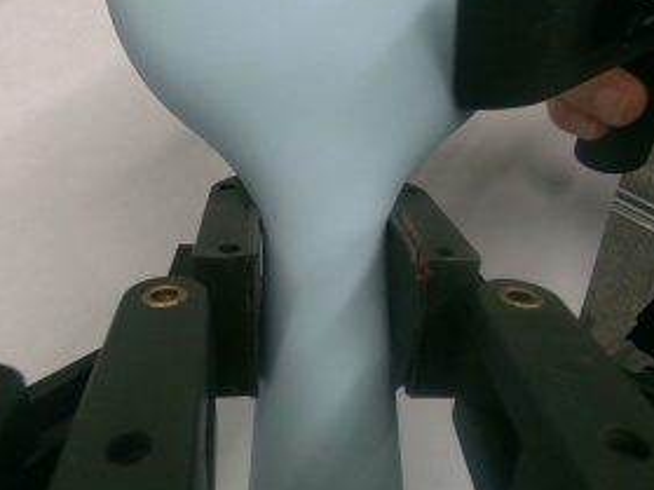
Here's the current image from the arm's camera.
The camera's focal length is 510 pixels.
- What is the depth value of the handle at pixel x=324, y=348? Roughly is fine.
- about 9 cm
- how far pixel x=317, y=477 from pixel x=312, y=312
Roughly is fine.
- about 3 cm
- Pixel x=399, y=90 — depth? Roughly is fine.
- about 8 cm
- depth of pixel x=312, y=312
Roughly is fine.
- about 9 cm
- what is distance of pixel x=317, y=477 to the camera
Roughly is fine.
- about 8 cm
